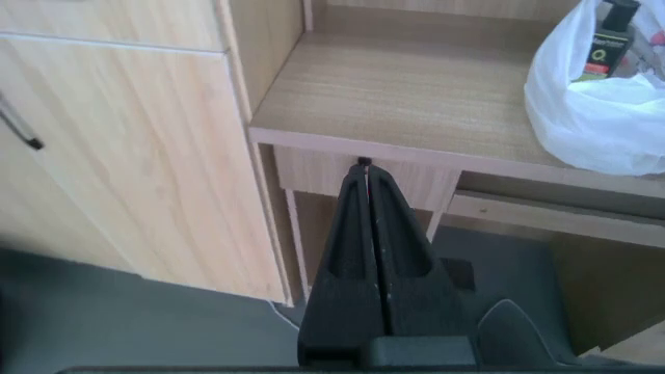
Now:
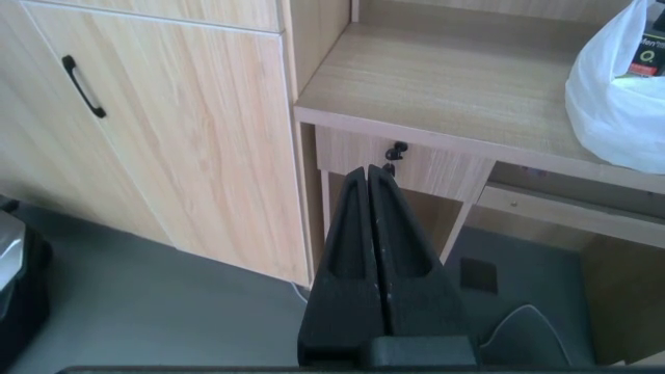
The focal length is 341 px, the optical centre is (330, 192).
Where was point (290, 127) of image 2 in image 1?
[247, 148]
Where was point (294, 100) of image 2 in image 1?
[248, 120]
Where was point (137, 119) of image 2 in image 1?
[80, 149]
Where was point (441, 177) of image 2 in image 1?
[408, 188]
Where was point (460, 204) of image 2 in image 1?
[430, 213]
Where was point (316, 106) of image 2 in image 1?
[272, 125]
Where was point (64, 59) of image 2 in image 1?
out of view
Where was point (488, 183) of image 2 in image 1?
[456, 191]
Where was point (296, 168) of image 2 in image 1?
[258, 189]
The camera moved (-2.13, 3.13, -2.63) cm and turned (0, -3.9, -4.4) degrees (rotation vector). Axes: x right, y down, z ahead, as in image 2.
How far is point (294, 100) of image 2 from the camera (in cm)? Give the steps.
Same point in image 1: (248, 120)
Lens distortion: small
Without the rotation = (248, 120) rotated by (0, 3.9, 4.4) degrees = (278, 116)
Shift in x = 278 - 294 = -16 px
Pixels from centre = 278 - 330 = -52 px
Depth = (focal length · move right - pixels from centre · move ahead) / shift = (341 · (-2.13) - (-52) · (-2.63)) / (-16) = (-726.33 - 136.76) / (-16) = -863.09 / (-16) = 53.9 cm
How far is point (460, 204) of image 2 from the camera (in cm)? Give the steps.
Same point in image 1: (430, 213)
Lens distortion: small
Without the rotation = (430, 213) rotated by (0, 3.9, 4.4) degrees = (454, 222)
Shift in y = 222 - 204 = 18 px
Pixels from centre = 222 - 192 = 30 px
Depth = (focal length · move down - pixels from centre · move ahead) / shift = (341 · 3.13 - 30 · (-2.63)) / 18 = (1067.33 - (-78.9)) / 18 = 1146.23 / 18 = 63.7 cm
